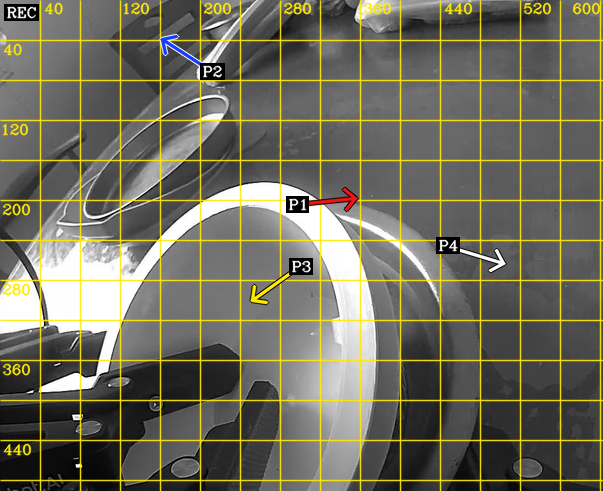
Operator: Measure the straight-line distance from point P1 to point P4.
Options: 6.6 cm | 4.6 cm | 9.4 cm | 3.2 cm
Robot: 9.4 cm
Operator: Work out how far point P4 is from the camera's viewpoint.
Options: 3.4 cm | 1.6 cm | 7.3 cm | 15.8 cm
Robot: 15.8 cm
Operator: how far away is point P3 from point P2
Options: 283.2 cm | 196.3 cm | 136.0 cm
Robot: 136.0 cm
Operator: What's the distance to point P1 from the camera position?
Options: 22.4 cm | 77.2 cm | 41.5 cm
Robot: 22.4 cm
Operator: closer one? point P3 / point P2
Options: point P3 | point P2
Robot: point P3
